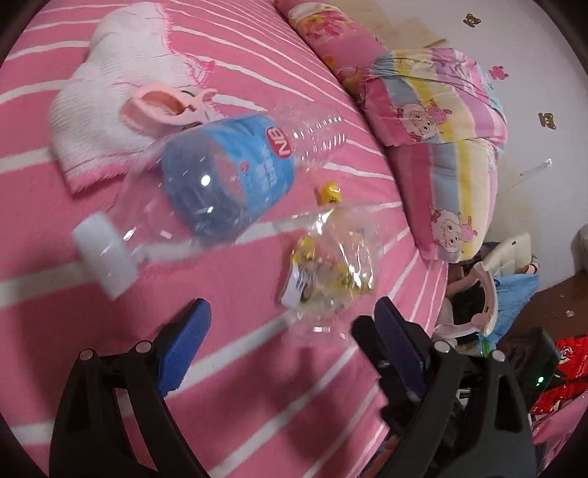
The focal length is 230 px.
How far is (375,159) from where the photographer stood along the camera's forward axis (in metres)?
0.47

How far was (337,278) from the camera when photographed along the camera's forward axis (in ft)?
0.57

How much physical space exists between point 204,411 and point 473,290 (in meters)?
1.13

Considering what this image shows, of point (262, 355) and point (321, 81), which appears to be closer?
point (262, 355)

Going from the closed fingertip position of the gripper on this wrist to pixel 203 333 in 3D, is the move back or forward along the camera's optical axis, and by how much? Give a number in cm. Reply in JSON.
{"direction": "back", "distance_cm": 3.0}

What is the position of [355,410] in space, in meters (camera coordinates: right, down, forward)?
(0.062, 0.169, 0.170)

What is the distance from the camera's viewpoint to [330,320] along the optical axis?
0.614 ft

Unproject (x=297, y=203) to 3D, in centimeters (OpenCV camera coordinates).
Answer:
(0.4, -3.3, 20.4)

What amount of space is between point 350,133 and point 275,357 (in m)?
0.41

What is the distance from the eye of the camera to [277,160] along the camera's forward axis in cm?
9.9

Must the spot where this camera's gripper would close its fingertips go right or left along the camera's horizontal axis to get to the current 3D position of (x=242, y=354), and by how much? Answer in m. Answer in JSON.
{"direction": "left", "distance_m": 0.030}

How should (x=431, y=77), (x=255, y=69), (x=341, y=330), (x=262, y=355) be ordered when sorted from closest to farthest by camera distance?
(x=262, y=355)
(x=341, y=330)
(x=255, y=69)
(x=431, y=77)

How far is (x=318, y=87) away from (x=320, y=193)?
29.5cm

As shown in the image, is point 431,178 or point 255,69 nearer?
point 255,69

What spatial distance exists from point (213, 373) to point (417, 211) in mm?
550

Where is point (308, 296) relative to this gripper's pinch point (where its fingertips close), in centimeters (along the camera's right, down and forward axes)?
(1.2, 0.7, 3.3)

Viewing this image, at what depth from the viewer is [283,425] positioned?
0.12 m

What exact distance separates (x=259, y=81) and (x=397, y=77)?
38.6 cm

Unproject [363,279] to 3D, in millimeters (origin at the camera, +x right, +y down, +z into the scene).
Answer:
(62, 35, 189)

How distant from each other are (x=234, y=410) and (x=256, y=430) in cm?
2.3

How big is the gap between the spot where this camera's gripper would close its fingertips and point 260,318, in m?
0.03

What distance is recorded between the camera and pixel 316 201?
0.749ft

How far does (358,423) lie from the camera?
0.17m

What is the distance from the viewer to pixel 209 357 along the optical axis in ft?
0.35

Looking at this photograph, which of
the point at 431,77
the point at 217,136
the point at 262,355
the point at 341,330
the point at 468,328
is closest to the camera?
the point at 217,136

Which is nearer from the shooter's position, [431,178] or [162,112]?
[162,112]

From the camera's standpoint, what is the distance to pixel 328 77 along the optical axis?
18.83 inches
